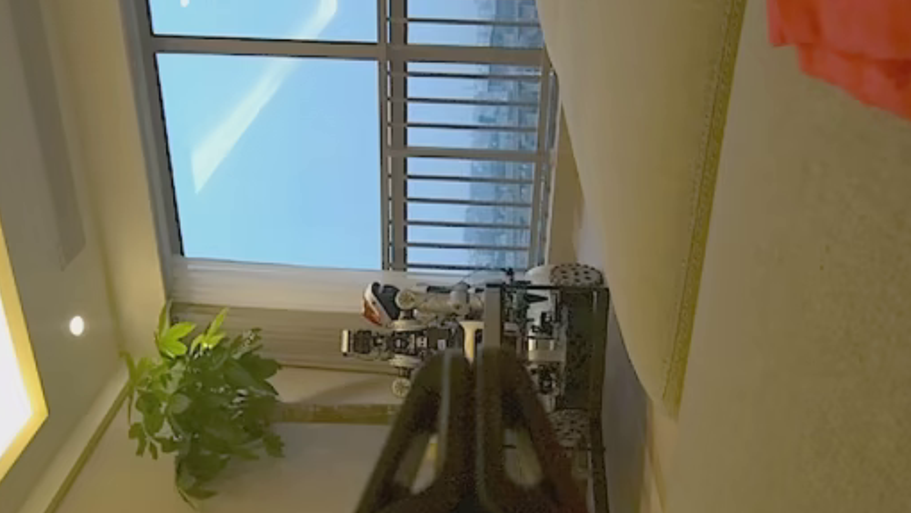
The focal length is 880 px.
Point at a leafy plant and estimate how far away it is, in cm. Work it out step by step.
Position in the image: (200, 397)
Edge pixels: (206, 324), (206, 497)
Size in the image = 497 - 324 = 173 px
True size ≈ 75.0 cm
Distance from the camera = focal length · true size / size in the image = 880 · 75.0 / 173 = 381.5 cm
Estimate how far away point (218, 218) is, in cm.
448.9
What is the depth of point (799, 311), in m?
0.295
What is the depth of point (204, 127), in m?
4.257
